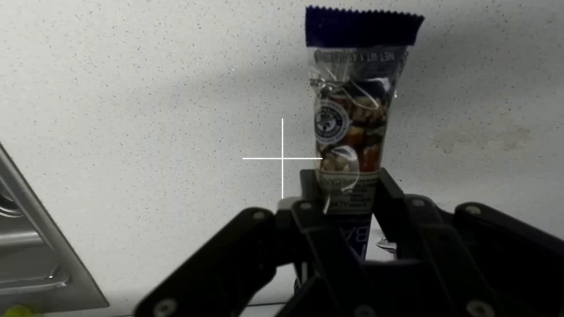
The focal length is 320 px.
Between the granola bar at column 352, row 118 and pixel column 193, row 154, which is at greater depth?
pixel column 193, row 154
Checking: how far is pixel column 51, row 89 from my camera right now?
448 mm
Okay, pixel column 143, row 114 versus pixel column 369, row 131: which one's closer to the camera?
pixel column 369, row 131
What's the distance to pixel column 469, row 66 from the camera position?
415 mm
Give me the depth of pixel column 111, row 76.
436 mm
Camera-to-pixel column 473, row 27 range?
392 mm
